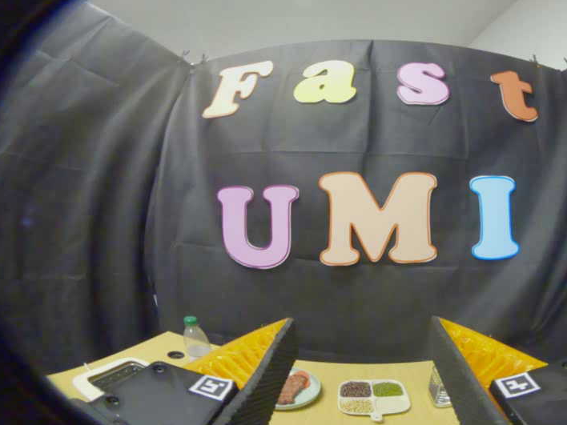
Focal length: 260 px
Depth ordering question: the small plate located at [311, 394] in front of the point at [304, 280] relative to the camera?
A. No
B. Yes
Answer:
B.
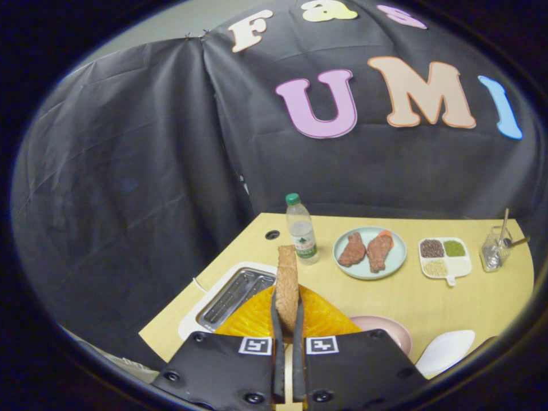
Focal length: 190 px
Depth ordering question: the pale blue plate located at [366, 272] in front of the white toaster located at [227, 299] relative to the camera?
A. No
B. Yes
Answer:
A.
